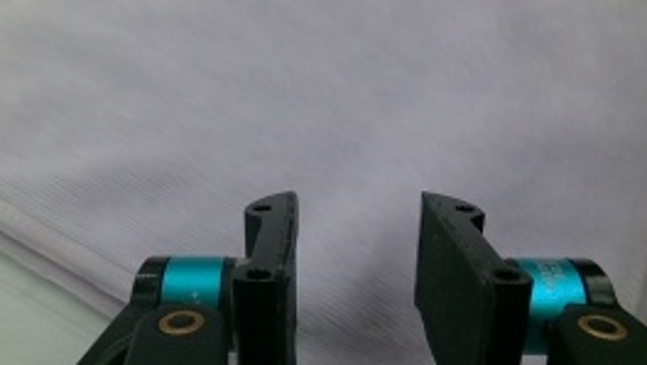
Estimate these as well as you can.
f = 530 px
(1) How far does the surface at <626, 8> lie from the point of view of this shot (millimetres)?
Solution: 203 millimetres
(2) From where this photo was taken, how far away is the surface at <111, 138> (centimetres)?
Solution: 15 centimetres
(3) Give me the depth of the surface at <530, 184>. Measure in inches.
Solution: 6 inches
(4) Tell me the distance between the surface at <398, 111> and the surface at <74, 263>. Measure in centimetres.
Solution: 10 centimetres
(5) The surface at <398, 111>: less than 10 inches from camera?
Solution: yes
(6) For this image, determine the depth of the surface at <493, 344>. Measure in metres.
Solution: 0.07 metres
